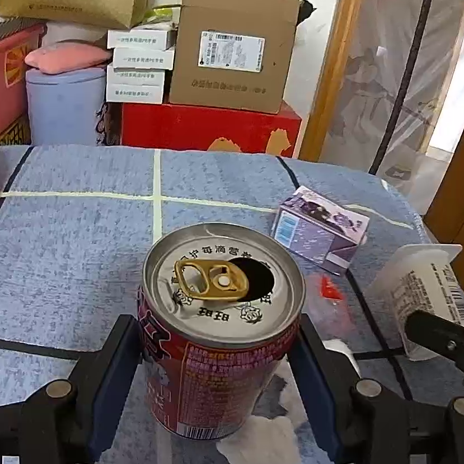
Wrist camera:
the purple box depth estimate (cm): 26
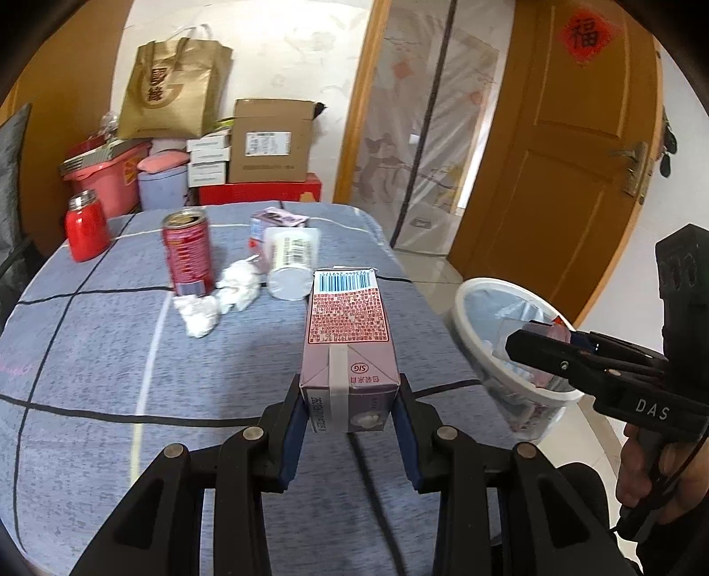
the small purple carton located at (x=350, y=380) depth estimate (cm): 9
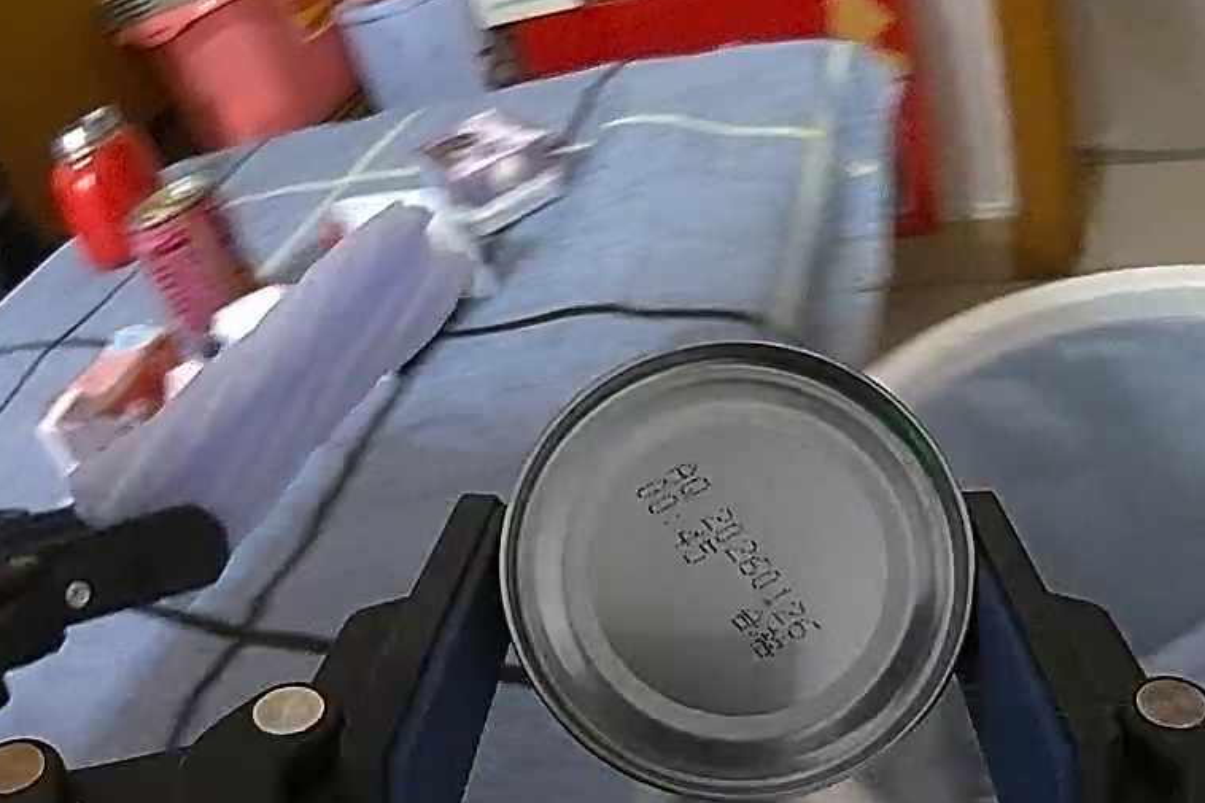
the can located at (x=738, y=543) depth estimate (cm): 10
